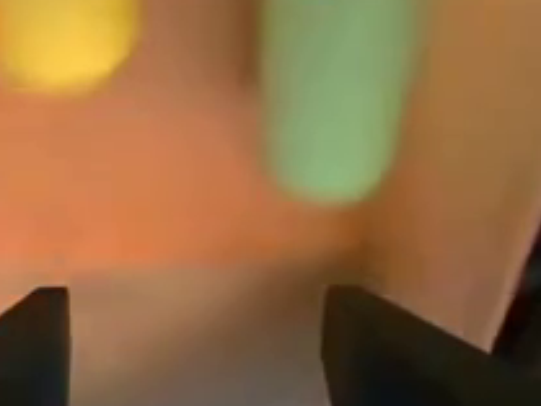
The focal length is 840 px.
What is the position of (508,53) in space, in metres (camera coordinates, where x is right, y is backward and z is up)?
(0.033, -0.125, 0.021)

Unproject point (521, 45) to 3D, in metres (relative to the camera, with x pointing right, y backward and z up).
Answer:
(0.034, -0.121, 0.022)

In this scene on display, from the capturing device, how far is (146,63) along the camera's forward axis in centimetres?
18.0

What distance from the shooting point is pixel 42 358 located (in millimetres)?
79

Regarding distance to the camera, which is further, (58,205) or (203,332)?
(203,332)

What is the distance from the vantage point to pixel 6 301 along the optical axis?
0.736 feet

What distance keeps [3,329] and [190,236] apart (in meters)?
0.14

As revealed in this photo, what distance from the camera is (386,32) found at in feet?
0.47

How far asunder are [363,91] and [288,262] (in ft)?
0.30

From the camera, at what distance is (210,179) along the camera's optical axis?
0.693 ft

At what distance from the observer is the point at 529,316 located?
20.7 centimetres

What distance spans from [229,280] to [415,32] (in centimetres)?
11.0

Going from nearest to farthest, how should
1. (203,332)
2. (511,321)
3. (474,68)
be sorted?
(474,68), (511,321), (203,332)

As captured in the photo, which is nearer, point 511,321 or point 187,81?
point 187,81

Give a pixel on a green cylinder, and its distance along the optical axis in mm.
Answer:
(332, 32), 141 mm

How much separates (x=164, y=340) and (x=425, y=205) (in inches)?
3.61

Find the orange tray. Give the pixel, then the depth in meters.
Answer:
(78,182), 0.206 meters

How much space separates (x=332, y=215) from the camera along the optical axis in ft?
0.74

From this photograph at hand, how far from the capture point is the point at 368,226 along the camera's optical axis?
8.68 inches
